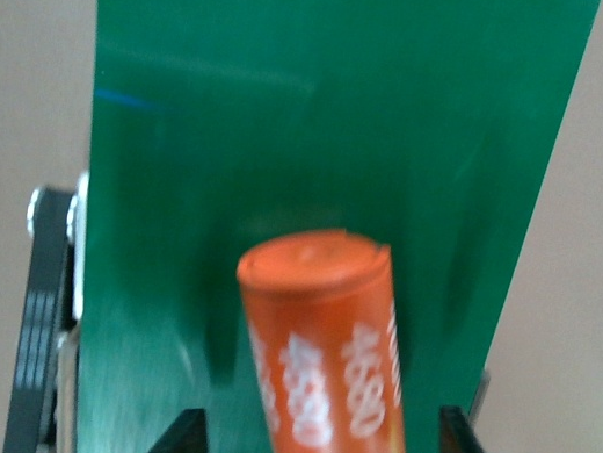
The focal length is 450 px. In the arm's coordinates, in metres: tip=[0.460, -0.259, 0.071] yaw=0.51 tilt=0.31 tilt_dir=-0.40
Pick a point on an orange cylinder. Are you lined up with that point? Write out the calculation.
Orange cylinder: at (324, 375)
Spot straight below the gripper: (325, 422)
Error right in the picture: about -0.003 m
Error up in the picture: about 0.040 m
Picture right, in the arm's axes = (cos(yaw), sin(yaw)) = (cos(0.51), sin(0.51)) = (0.873, 0.488)
Picture up, in the arm's axes = (-sin(yaw), cos(yaw)) = (-0.488, 0.873)
Move = error right * picture right + error up * picture up = -0.003 * (0.873, 0.488) + 0.040 * (-0.488, 0.873) = (-0.022, 0.033) m
Target = tip + move = (0.460, -0.259) + (-0.022, 0.033) = (0.438, -0.226) m
Distance to move = sqrt((-0.022)^2 + 0.033^2) = 0.040 m
Lined up (within 0.02 m)? 0.040 >= 0.02, so no
